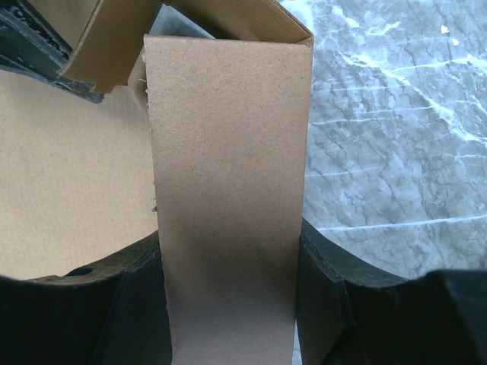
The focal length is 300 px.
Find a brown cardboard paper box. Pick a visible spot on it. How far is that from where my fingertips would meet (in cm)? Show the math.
Where the fingertips would meet: at (238, 218), depth ~ 14.9 cm
Brown cardboard paper box: at (229, 96), depth ~ 8.7 cm
Ahead = object depth - fingertip depth = 8.7 - 14.9 = -6.2 cm
Right of the fingertips ~ 0.0 cm
Down from the fingertips ~ -4.3 cm
Distance = sqrt(ahead**2 + right**2 + down**2) = sqrt((-6.2)**2 + 0.0**2 + (-4.3)**2) = 7.5 cm
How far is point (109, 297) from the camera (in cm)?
6.6
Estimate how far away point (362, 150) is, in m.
0.195
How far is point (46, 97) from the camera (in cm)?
17.6
